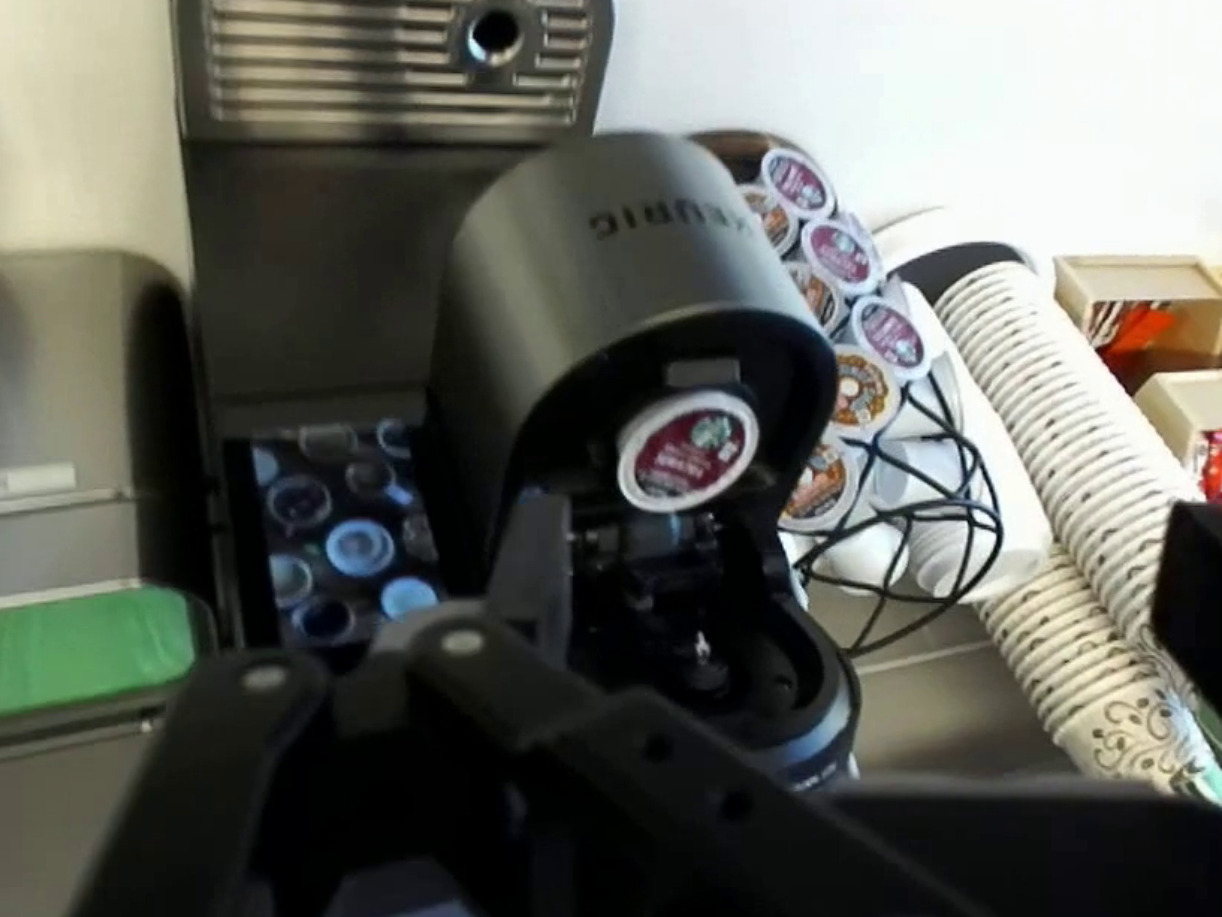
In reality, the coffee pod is 2 inches wide.
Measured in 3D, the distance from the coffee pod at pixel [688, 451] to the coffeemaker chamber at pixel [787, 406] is 2 inches.
